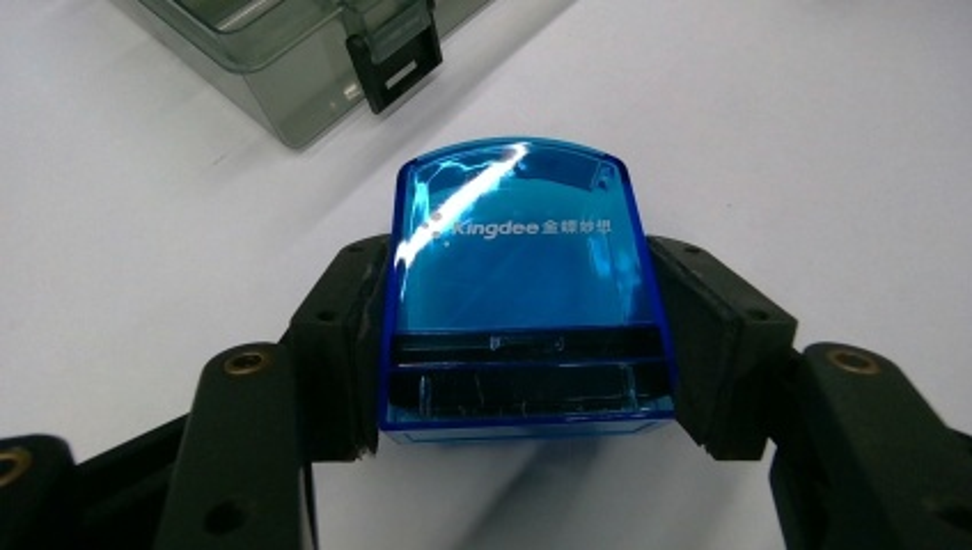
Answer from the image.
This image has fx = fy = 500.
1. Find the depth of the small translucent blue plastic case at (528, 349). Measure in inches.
about 3.2 inches
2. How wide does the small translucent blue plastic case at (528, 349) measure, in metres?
about 0.048 metres
